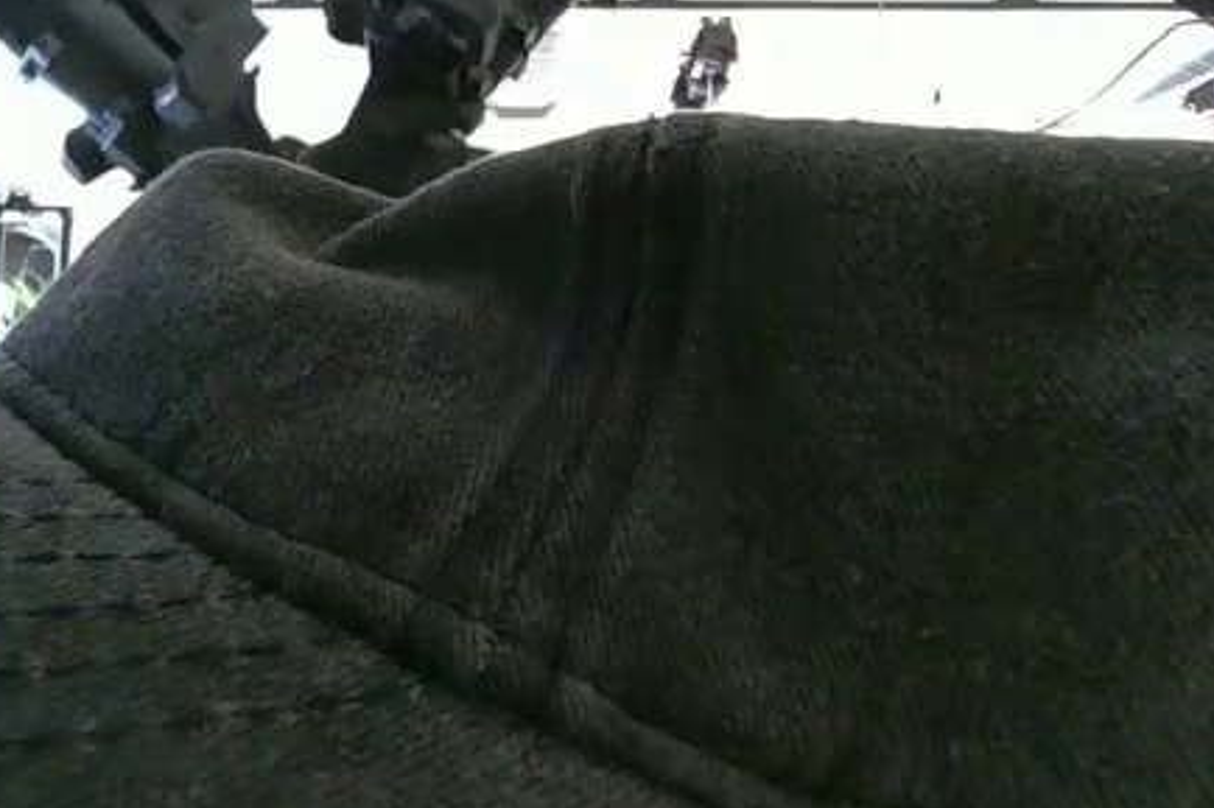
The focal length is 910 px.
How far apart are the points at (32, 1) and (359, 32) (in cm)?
18.1
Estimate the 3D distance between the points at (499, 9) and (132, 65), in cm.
19.7
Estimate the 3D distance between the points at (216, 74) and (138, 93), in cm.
7.1
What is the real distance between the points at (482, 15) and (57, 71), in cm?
20.3
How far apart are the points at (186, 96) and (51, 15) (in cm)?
8.9
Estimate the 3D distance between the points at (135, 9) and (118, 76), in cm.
3.8
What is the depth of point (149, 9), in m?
0.443
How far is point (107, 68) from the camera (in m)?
0.433
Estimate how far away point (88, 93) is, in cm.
43.9
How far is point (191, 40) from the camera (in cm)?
39.1
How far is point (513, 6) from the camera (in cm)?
51.3
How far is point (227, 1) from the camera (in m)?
0.401
